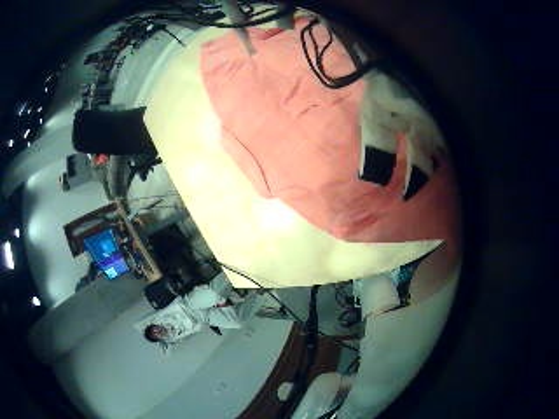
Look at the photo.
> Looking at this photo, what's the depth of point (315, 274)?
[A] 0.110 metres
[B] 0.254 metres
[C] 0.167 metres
[B]
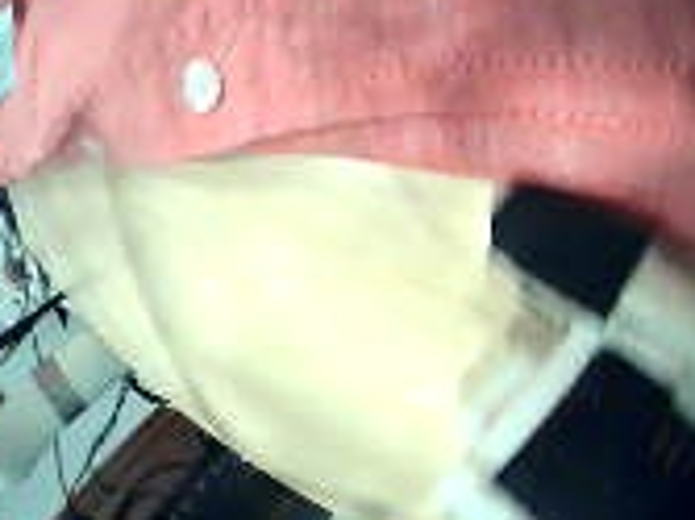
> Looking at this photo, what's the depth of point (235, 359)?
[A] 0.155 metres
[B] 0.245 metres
[A]
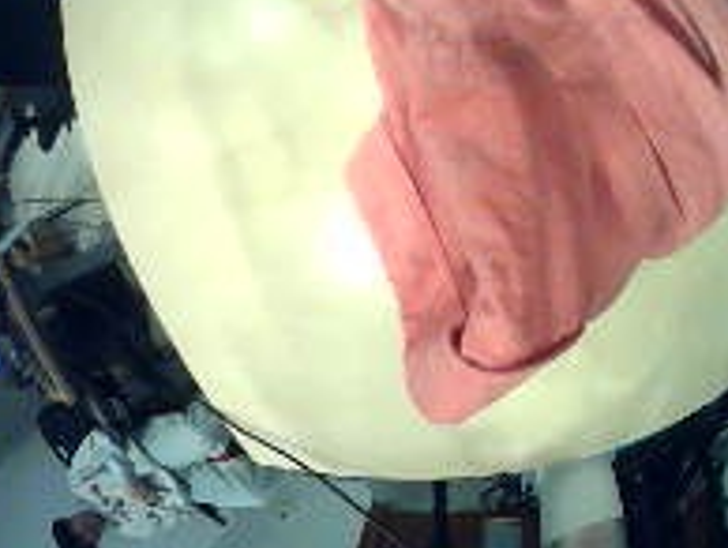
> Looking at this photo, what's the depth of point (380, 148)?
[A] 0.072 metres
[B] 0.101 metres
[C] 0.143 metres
[C]
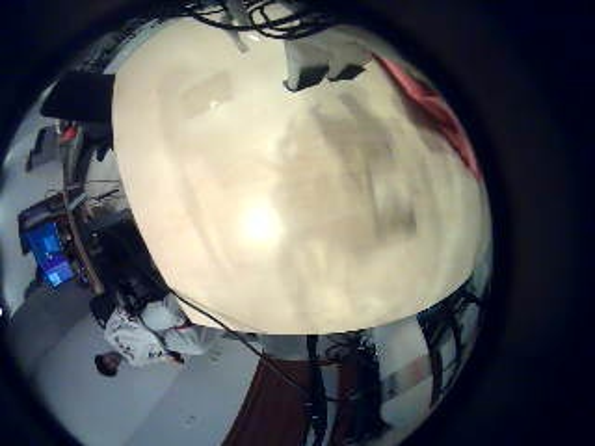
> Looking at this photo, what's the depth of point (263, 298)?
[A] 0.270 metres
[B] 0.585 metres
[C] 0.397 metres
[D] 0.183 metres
[D]
